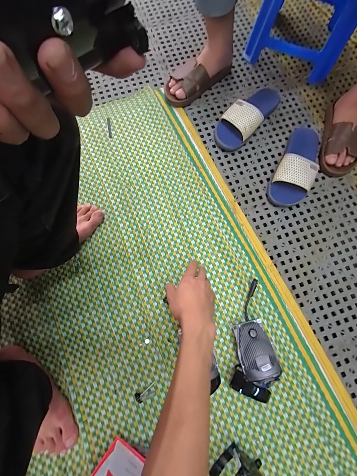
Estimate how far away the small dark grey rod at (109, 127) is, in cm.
63.5
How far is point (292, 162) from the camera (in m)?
0.55
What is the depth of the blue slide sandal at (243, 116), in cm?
61.3
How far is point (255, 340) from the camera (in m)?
0.42
